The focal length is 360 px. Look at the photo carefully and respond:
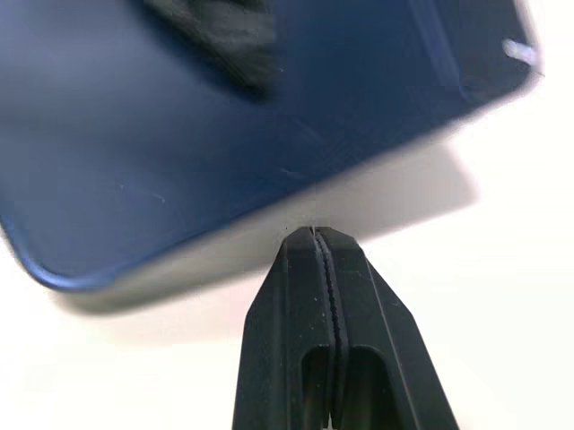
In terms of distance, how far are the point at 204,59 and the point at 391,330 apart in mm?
79

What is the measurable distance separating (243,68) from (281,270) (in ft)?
0.185

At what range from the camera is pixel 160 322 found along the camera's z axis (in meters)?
0.096

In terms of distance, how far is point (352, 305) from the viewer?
0.064 metres

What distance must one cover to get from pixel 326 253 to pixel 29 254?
6.2cm

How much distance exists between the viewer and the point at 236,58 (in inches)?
3.72

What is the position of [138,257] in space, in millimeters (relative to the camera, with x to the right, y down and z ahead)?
(-33, 10, 81)

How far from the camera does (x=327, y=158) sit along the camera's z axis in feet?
0.308

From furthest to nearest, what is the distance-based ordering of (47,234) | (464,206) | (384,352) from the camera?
(464,206), (47,234), (384,352)

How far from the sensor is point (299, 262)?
0.073 m

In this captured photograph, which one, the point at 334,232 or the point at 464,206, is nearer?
the point at 334,232

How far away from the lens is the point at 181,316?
0.096 m

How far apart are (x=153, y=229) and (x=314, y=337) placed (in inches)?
1.79

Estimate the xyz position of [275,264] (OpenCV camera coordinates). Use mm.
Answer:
(-2, 11, 75)

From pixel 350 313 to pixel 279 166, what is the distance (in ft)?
0.141

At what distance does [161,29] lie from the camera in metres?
0.096

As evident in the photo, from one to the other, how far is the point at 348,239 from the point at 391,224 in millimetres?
38

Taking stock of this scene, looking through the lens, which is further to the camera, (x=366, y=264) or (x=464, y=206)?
(x=464, y=206)

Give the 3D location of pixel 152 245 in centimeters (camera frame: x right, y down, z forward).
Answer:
(-3.0, 0.7, 8.2)

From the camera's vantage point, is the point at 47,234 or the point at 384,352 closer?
the point at 384,352

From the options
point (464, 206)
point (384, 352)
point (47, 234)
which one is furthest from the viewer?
point (464, 206)

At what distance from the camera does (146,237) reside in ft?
0.269

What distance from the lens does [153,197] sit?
8.1cm
